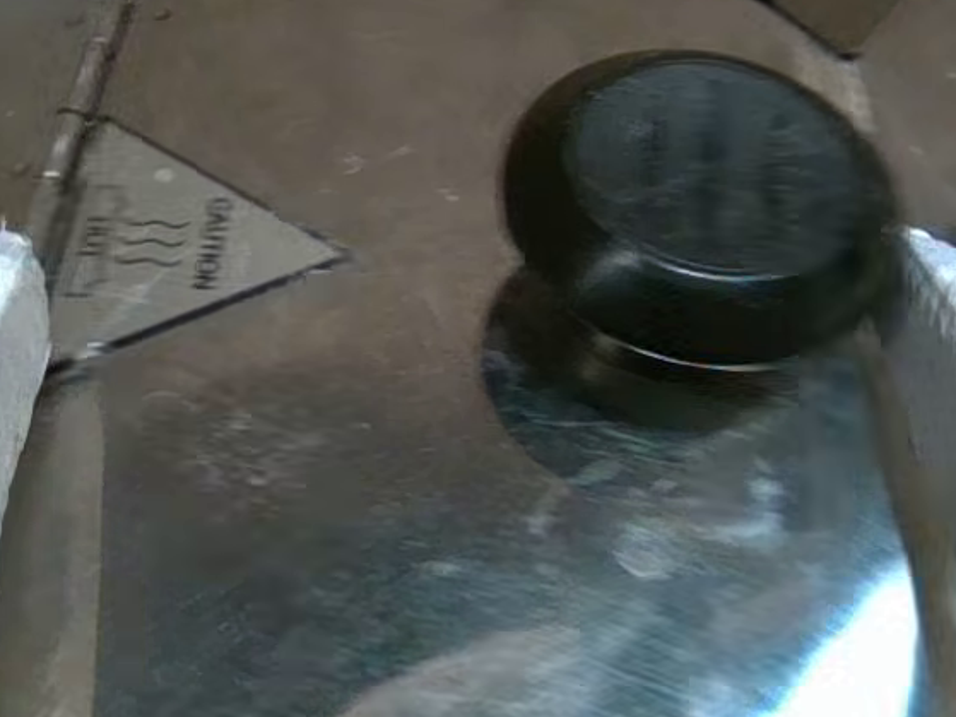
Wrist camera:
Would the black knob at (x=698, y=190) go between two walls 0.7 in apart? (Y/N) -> N
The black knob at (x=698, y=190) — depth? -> 11.7 cm
